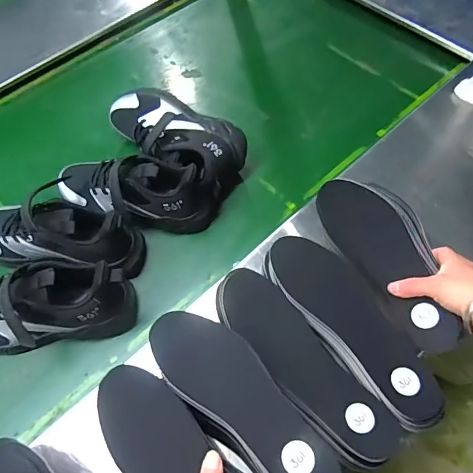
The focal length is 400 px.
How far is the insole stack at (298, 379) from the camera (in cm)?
43.6
